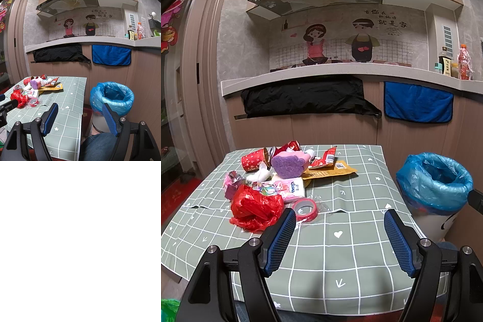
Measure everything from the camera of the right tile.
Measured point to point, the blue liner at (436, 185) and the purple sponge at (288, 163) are 0.380 m apart.
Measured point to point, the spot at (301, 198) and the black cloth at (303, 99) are 0.534 m apart.
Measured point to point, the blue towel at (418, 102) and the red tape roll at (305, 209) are 0.630 m apart.
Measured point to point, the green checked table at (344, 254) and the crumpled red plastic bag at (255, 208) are 0.164 m apart.
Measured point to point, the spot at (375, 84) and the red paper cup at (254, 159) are 0.565 m apart.
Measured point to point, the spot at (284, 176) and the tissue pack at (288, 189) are 0.053 m apart.
